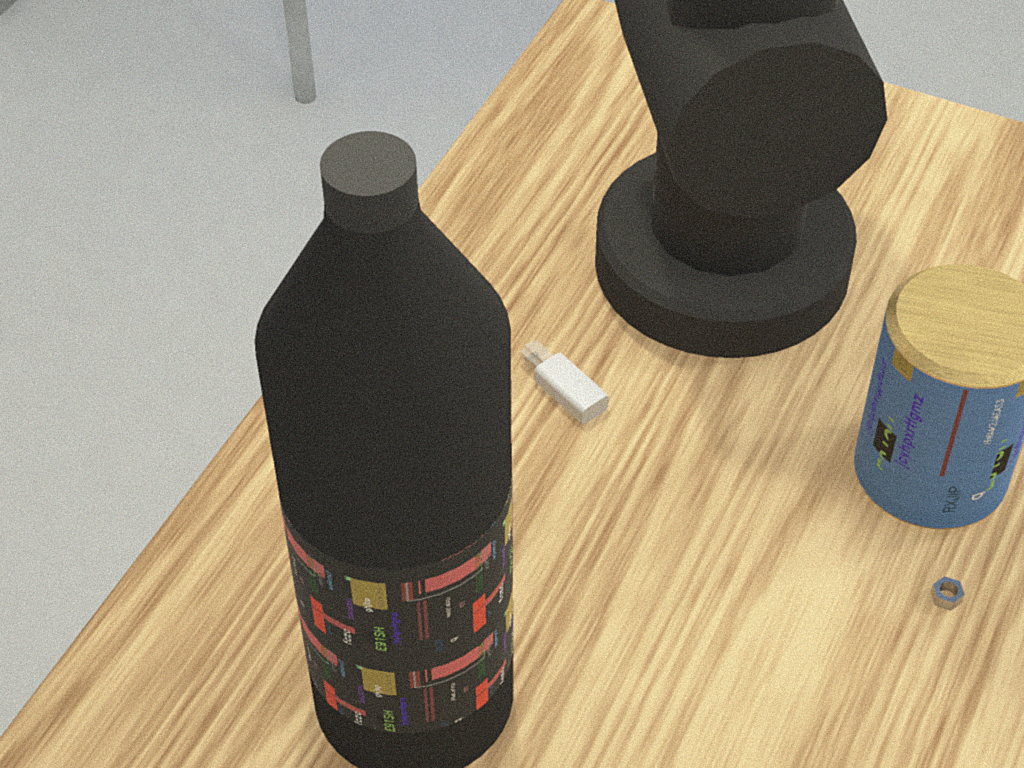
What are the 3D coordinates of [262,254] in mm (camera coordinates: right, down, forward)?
(-297, -154, 2138)

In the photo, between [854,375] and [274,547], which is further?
[854,375]

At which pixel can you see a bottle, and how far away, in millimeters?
(394, 469), 603 millimeters

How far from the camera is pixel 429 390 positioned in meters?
0.59

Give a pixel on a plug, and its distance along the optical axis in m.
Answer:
(565, 382), 0.895 m

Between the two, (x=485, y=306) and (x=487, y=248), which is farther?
(x=487, y=248)

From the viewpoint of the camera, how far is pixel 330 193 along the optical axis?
0.55m

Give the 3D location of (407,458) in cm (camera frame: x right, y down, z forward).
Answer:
(-3.5, 2.5, 60.0)

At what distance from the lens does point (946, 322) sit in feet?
2.58

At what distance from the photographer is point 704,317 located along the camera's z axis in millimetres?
897

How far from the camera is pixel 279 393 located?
0.60 m

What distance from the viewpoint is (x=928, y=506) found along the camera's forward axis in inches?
32.77

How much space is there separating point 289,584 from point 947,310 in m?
0.32

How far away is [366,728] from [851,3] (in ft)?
6.27

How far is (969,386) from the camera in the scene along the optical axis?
768 millimetres

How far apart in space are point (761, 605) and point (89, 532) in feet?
3.89

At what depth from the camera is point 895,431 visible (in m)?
0.81

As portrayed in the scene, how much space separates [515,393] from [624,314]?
0.07m

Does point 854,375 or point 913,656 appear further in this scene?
point 854,375
